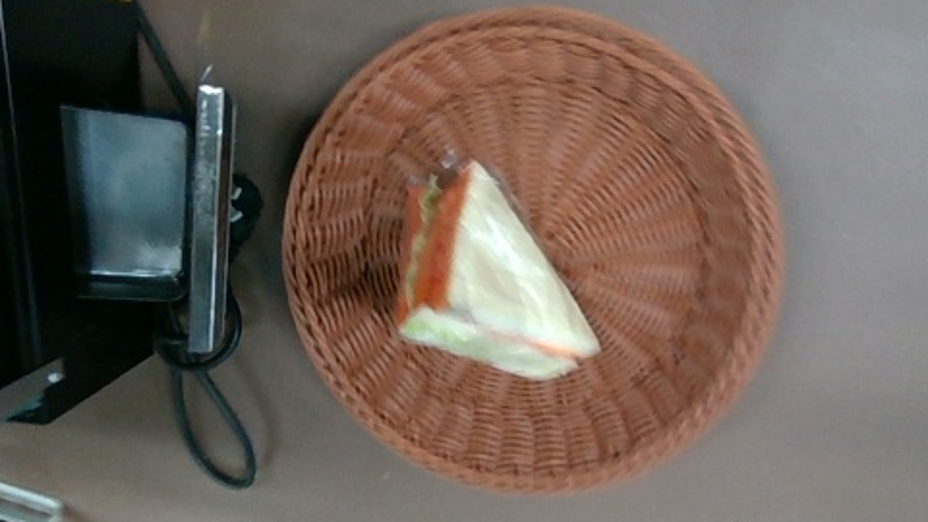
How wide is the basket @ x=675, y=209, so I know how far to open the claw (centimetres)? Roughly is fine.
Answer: Around 29cm, I'd say.
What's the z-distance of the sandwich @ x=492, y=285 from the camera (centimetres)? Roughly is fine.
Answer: It's 40cm away.
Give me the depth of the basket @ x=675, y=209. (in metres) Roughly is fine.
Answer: Roughly 0.47m from the viewpoint.
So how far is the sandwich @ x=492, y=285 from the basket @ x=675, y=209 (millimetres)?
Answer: My estimate is 136mm.
